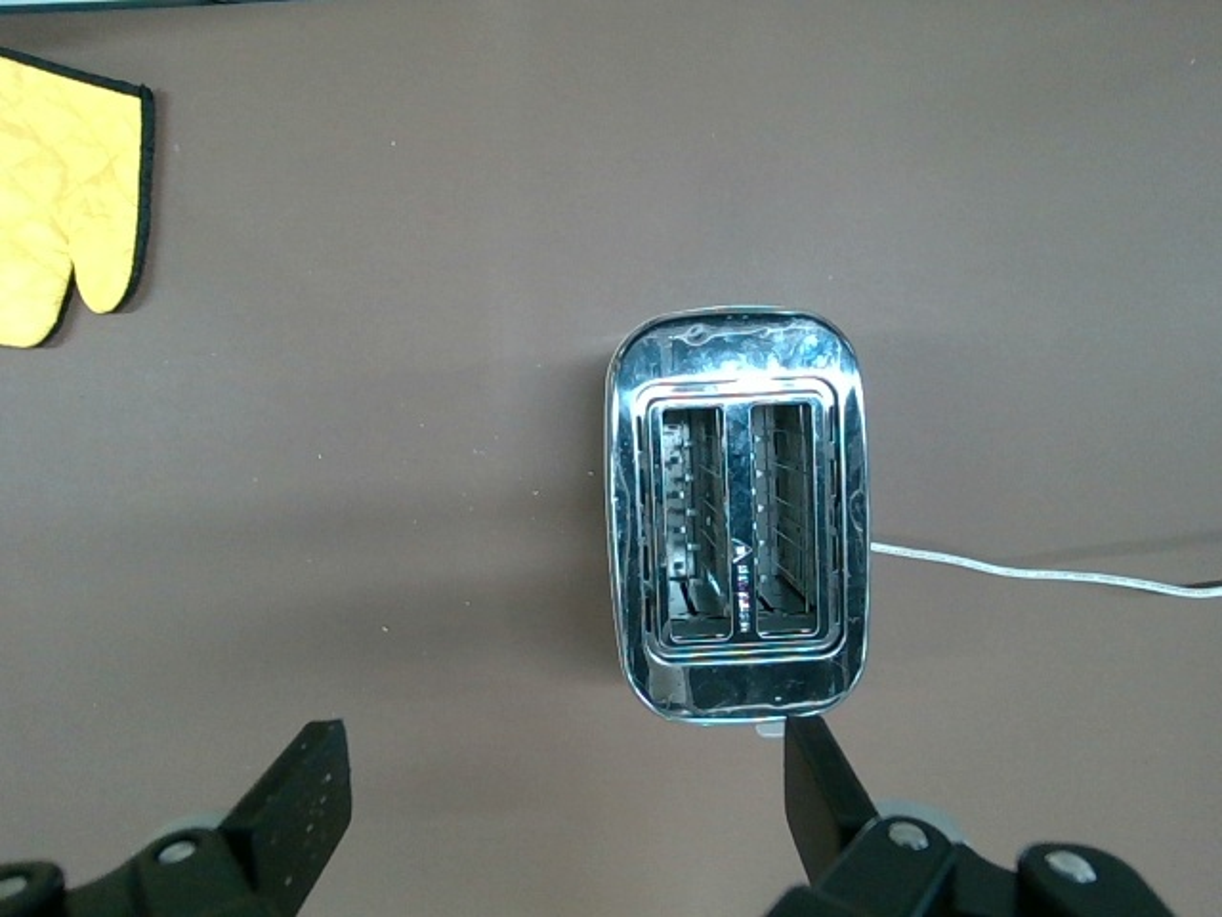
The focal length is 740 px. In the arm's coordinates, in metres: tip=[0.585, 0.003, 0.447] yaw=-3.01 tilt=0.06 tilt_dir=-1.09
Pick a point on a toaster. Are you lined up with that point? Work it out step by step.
Toaster: at (741, 509)
Spot straight below the gripper: (609, 502)
Gap right in the image ≈ 0.083 m
Gap up in the image ≈ 0.015 m
Image right, in the arm's axes = (cos(yaw), sin(yaw)) = (cos(-3.01), sin(-3.01)) = (-0.991, -0.131)
Image up, in the arm's axes = (-sin(yaw), cos(yaw)) = (0.131, -0.991)
Move = gap right × image right + gap up × image up = 0.083 × (-0.991, -0.131) + 0.015 × (0.131, -0.991) = (-0.080, -0.026) m
New position = tip + move = (0.585, 0.003) + (-0.080, -0.026) = (0.505, -0.023) m
Distance to move = √((-0.080)² + (-0.026)²) = 0.084 m
Lined up (within 0.02 m)? 0.084 ≥ 0.02, so no
